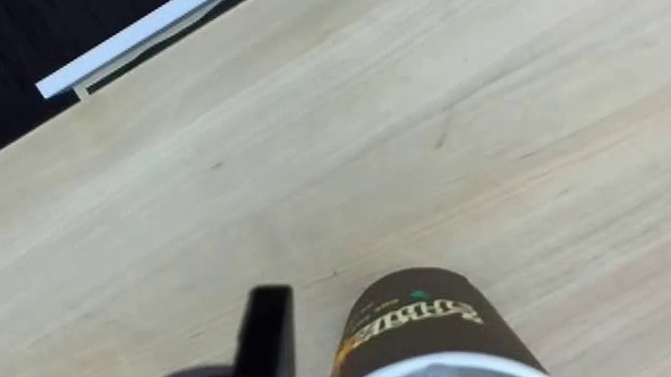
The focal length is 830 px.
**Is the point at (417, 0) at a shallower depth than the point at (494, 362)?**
no

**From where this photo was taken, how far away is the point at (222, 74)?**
29.6 centimetres

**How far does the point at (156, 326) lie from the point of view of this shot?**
31.8 centimetres

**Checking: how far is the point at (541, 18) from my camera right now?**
28.9 centimetres

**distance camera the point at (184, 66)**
29.6 centimetres

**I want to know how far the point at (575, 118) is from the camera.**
29.6 centimetres

